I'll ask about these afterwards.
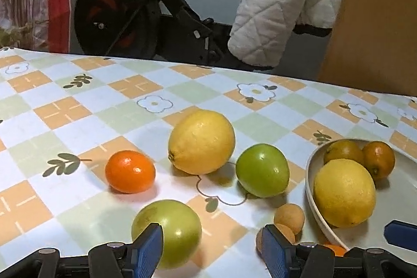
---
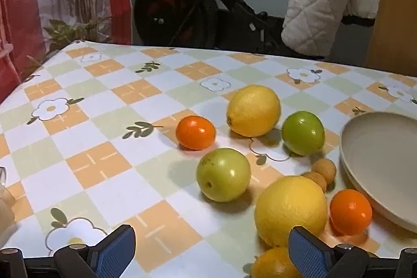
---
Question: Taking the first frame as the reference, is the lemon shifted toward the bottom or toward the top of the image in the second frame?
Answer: toward the top

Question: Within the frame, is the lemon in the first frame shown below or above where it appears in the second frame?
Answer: below

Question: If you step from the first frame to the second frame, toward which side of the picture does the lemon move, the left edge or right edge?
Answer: left edge

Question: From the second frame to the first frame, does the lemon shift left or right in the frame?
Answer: right

